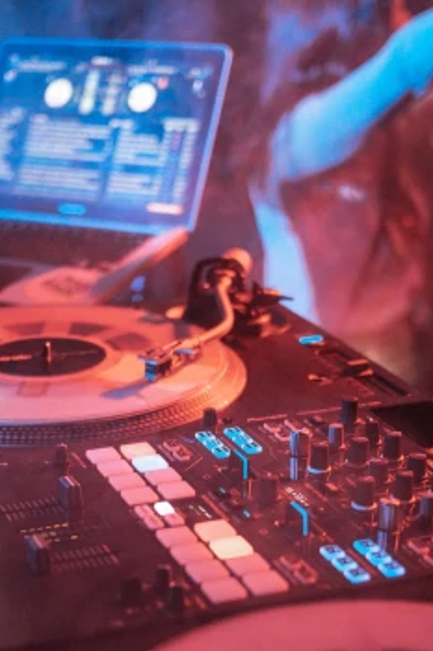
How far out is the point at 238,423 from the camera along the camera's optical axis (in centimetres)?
124

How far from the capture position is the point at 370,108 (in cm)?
241

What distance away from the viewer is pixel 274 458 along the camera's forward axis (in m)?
1.14

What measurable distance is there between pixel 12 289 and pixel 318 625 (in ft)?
3.42

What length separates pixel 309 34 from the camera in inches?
96.2

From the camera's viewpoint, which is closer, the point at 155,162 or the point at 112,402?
the point at 112,402

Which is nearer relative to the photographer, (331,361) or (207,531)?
(207,531)

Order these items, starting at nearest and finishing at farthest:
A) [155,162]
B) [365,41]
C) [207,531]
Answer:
[207,531] < [155,162] < [365,41]

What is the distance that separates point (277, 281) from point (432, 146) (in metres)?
0.45

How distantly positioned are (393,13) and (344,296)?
1.95 ft

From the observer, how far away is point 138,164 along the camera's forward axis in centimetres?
195

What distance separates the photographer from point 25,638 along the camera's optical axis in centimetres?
80

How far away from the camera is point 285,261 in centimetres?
254

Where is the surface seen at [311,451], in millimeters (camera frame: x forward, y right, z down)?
(1094, 95, 126)

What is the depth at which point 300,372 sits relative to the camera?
4.64ft

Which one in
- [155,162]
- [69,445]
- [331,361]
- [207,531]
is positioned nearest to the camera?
[207,531]

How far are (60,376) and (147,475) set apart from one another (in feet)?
0.91

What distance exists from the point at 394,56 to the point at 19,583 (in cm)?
177

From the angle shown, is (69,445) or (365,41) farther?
(365,41)

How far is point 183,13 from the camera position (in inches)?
98.5

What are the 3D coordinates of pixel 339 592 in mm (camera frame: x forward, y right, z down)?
(885, 101, 218)

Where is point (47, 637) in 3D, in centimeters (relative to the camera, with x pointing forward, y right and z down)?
(80, -13, 23)

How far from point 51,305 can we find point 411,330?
1088 millimetres
